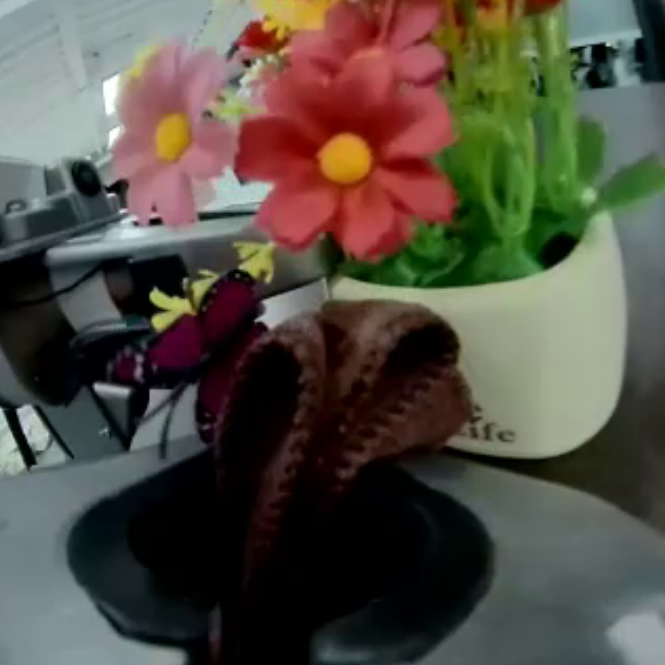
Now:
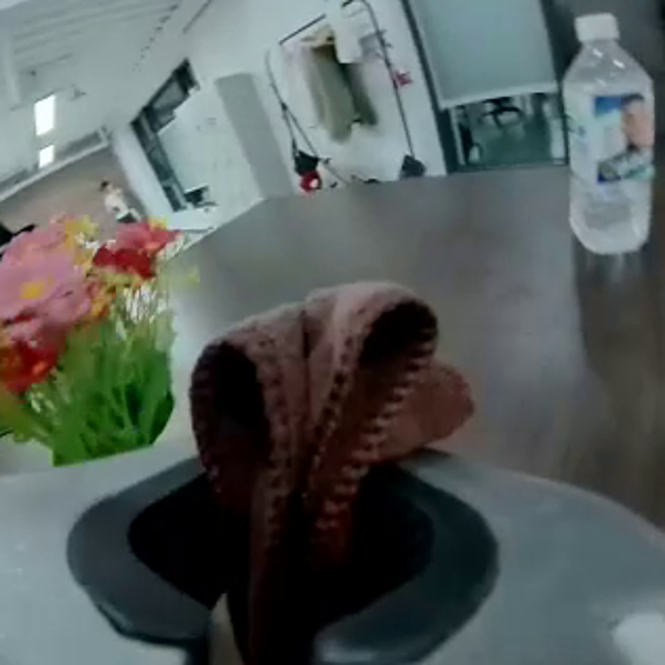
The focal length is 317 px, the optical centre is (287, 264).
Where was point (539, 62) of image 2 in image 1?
[618, 7]
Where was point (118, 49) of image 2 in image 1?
[178, 24]
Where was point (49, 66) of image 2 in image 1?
[111, 46]
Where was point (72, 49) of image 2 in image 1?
[133, 27]
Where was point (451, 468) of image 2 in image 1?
on the gripper
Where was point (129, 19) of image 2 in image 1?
out of view
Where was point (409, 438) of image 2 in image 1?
on the gripper
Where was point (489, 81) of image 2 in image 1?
[570, 28]
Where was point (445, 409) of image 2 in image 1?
on the gripper
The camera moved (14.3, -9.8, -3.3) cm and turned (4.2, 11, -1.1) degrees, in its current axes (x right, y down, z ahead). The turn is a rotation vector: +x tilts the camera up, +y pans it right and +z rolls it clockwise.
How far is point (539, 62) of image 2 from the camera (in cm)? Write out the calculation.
In image 1: (618, 7)
Lens distortion: too large to triangulate
Depth: about 145.9 cm
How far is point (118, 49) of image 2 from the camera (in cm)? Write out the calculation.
In image 1: (178, 24)
Lens distortion: too large to triangulate
Depth: about 297.4 cm
